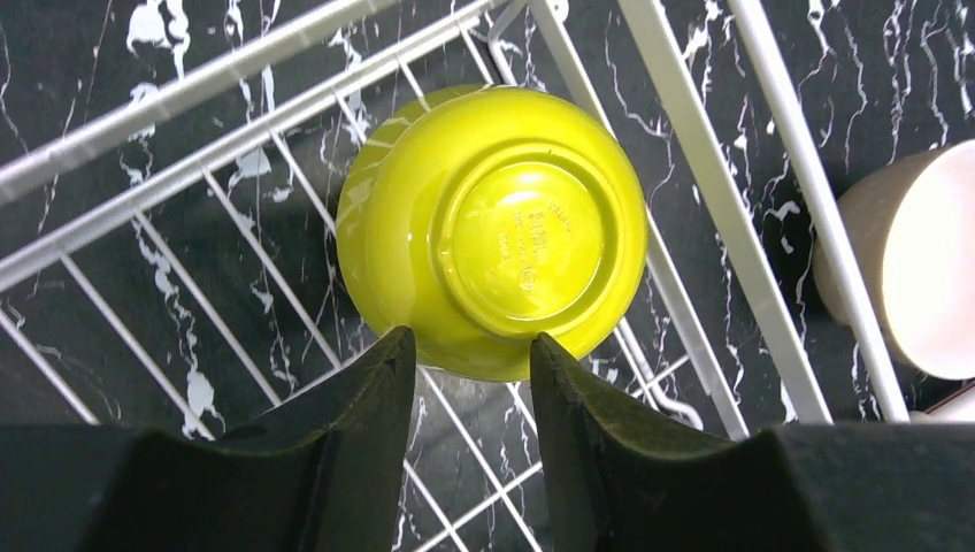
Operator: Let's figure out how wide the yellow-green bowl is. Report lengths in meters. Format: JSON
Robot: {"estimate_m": 0.101}
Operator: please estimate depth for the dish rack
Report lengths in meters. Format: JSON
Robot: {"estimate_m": 0.107}
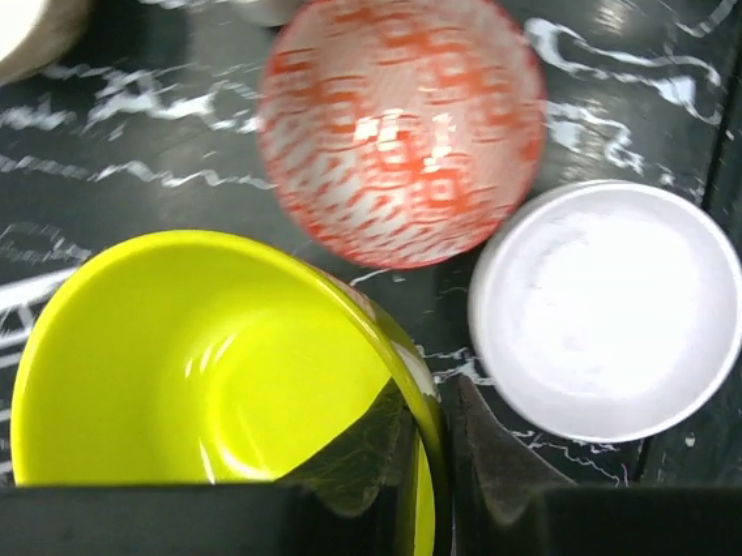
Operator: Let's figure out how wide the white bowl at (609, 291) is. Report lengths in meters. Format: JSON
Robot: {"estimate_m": 0.110}
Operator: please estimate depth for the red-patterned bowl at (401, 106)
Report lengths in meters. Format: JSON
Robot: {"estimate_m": 0.272}
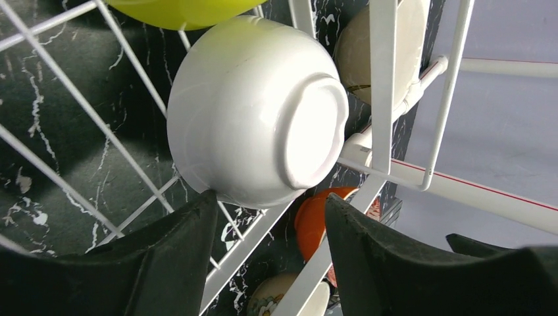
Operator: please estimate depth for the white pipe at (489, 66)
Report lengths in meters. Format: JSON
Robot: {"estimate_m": 0.537}
